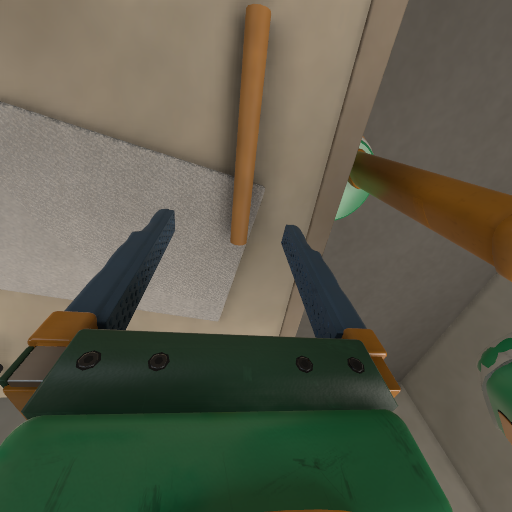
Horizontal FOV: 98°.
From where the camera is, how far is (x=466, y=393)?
5.668 ft

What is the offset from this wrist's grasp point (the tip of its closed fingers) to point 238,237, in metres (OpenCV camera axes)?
(-0.008, -0.006, 0.163)

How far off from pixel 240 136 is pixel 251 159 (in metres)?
0.029

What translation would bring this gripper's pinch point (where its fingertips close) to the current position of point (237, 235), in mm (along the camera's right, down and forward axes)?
(-9, -9, 162)

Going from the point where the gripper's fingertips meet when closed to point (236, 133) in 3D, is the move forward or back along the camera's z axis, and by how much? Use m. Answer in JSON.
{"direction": "forward", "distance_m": 0.126}

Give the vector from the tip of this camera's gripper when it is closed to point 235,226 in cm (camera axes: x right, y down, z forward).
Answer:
(-1.1, -2.2, 15.6)

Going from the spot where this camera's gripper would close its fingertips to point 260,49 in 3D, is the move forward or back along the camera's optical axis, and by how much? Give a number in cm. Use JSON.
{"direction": "forward", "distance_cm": 6.3}

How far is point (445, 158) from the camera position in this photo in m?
1.100

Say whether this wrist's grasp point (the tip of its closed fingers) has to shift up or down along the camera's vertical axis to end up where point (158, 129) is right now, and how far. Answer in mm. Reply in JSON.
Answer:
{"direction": "up", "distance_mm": 140}

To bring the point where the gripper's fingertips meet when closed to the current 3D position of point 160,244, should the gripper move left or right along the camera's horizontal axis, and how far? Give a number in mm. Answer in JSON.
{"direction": "left", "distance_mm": 36}

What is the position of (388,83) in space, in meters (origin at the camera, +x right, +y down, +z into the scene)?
(0.548, -0.713, 0.909)

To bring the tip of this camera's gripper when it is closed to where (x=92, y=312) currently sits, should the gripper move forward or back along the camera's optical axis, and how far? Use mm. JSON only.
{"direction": "back", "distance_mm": 94}

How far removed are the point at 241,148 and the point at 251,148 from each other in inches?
0.49

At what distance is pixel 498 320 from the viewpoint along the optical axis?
155.3 cm

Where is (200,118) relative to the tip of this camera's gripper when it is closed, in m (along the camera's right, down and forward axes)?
(-0.052, -0.153, 0.113)

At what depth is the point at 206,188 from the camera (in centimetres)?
31.5

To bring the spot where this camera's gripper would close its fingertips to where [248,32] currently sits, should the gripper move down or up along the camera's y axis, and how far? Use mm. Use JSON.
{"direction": "up", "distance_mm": 206}

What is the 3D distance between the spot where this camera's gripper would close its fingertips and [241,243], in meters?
0.170

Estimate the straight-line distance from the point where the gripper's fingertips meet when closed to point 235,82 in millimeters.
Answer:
210

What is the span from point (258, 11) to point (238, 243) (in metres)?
0.252
